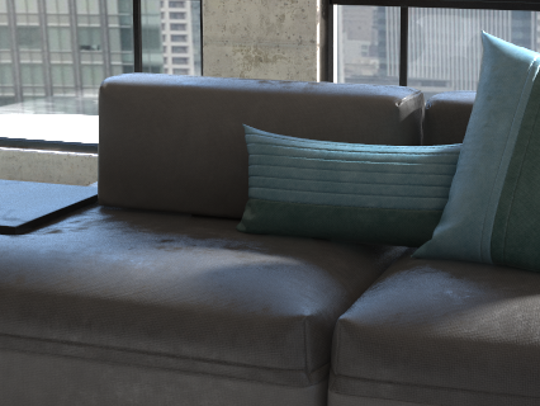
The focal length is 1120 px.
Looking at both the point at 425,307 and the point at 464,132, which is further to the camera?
the point at 464,132

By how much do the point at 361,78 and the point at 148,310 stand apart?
219cm

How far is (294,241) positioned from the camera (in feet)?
8.04

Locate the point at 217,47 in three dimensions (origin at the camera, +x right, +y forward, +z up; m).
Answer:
(-0.20, 4.31, 0.59)

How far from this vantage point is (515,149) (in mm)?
2183

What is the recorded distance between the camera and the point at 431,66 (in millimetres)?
4083

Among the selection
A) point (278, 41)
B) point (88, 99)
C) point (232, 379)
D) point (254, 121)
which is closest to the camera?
point (232, 379)

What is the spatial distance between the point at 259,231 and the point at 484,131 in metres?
0.56

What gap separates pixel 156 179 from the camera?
2754mm

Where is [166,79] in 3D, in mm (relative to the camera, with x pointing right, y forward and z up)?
(-250, 2790, 303)

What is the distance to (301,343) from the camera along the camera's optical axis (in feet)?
6.85

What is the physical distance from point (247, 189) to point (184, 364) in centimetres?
61

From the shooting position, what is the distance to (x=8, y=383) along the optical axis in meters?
2.32

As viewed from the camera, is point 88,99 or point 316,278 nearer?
point 316,278

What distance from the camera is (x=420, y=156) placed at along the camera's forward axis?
238cm

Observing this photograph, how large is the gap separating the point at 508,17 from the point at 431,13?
0.94 feet

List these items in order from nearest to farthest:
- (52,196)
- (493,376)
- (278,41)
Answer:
1. (493,376)
2. (52,196)
3. (278,41)

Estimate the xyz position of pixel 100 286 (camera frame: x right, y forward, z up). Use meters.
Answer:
(-0.32, 2.26, -0.16)

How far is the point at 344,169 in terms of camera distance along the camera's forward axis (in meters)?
2.42

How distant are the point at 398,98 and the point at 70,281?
822mm

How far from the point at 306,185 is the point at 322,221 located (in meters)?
0.08

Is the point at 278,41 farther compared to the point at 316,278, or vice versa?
the point at 278,41

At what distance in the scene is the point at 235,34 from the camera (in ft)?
14.0
